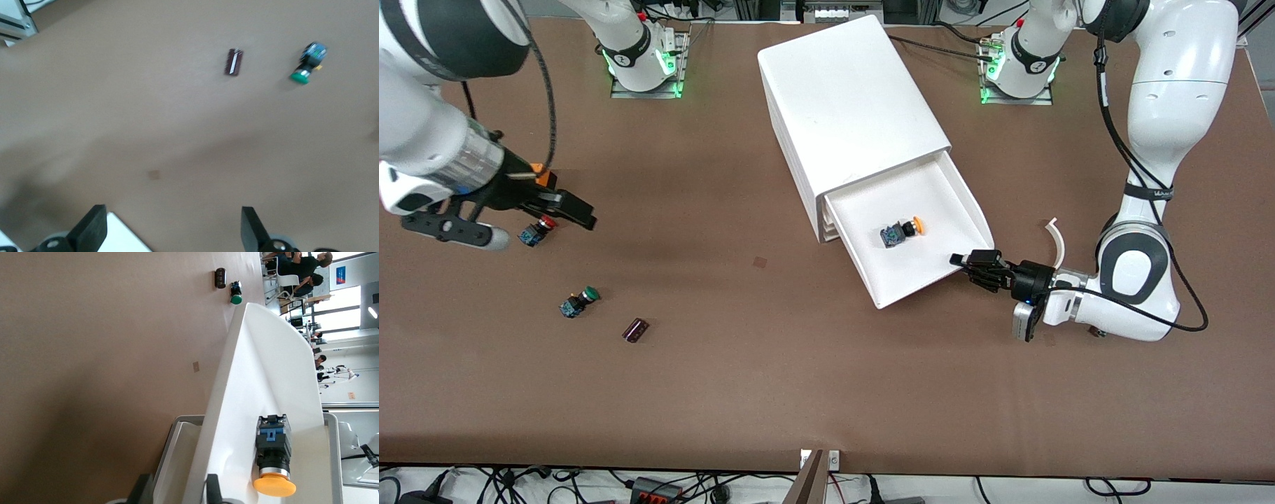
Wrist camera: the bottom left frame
How far are the fingers' ends from the button at <273, 458>? Give it in centimeters. around 14.1 cm
